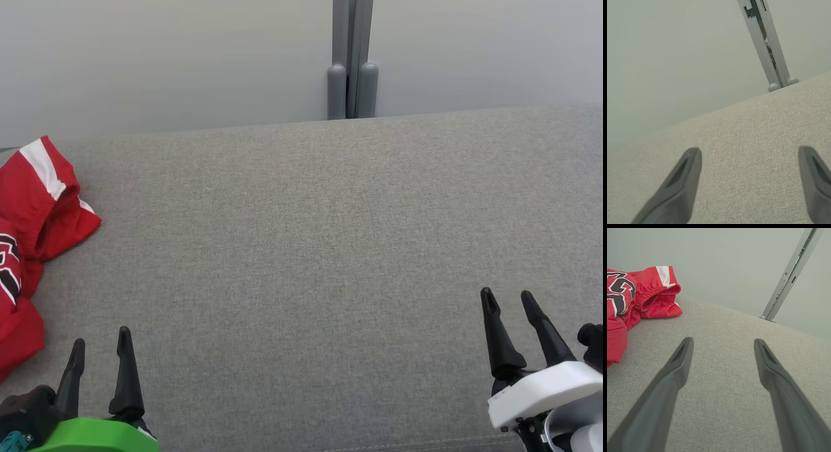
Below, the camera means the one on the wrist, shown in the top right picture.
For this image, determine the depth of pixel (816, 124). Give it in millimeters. The camera is 331 mm from pixel (816, 124).
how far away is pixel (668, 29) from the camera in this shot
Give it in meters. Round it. 0.86 m from the camera.
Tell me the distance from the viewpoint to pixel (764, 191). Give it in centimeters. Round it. 27 cm or so.
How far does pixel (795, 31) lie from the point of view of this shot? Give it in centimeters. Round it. The camera is 79 cm from pixel (795, 31).
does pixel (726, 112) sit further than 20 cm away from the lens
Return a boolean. true
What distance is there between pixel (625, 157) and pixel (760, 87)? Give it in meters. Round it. Roughly 0.54 m.
